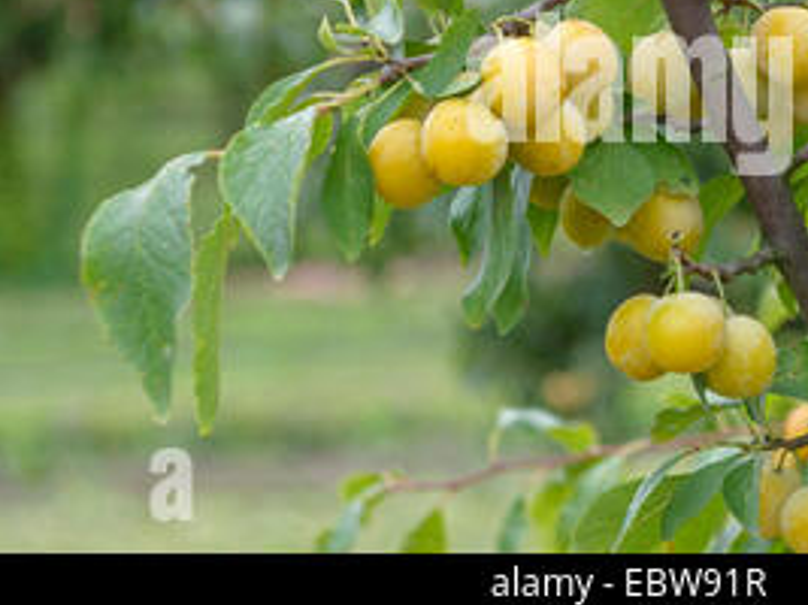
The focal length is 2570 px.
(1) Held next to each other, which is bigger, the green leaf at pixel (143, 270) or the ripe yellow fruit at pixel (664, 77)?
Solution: The green leaf
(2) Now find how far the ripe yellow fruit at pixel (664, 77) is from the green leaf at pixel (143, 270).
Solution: 0.177 metres
